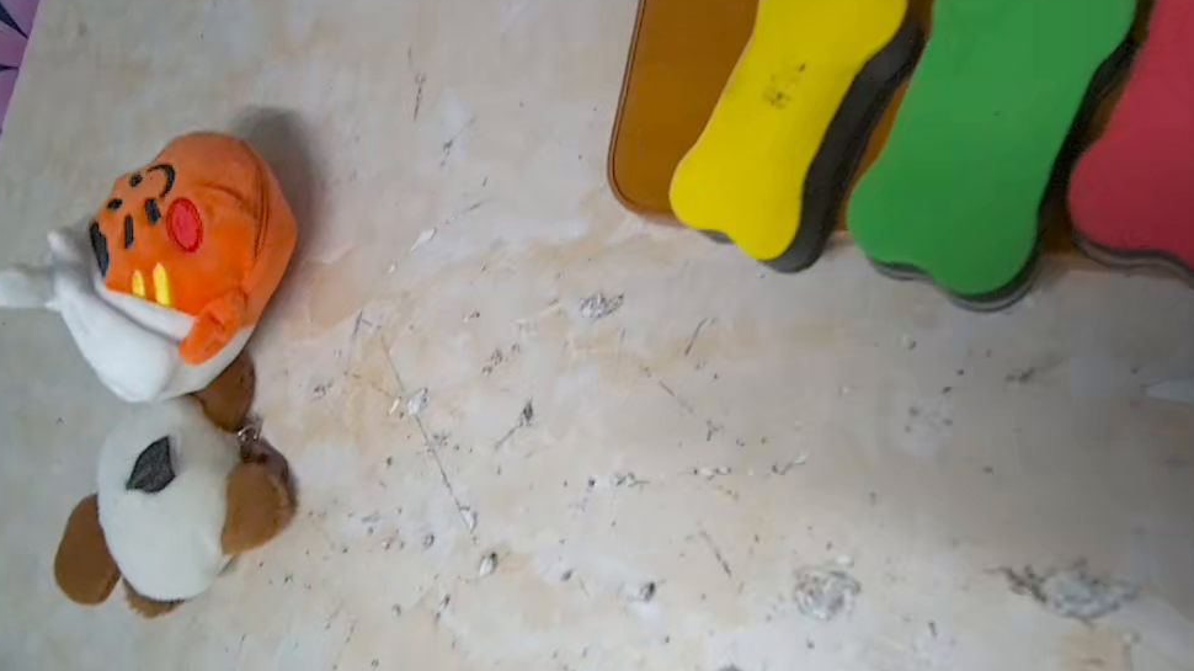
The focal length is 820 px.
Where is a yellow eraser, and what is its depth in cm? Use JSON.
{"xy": [769, 161], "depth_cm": 20.1}
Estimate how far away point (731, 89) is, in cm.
21.0
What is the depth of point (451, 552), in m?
0.268
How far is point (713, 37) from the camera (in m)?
0.243
